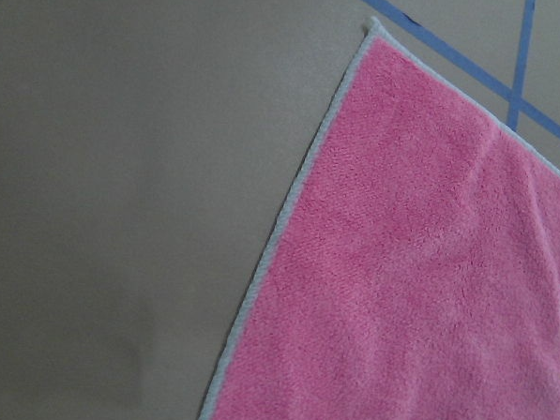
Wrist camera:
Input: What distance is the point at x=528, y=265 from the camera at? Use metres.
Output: around 0.278m
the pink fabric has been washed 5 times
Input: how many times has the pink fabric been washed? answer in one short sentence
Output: it has been washed 5 times.
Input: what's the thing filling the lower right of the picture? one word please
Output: cloth
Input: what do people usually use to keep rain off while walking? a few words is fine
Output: an umbrella or raincoat
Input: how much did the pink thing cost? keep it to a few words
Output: can't tell from the photo
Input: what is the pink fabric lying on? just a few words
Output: a plain greyish-beige surface
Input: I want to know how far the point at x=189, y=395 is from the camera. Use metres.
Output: around 0.186m
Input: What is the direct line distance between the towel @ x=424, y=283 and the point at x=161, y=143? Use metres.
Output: around 0.157m
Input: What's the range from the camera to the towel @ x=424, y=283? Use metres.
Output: around 0.241m
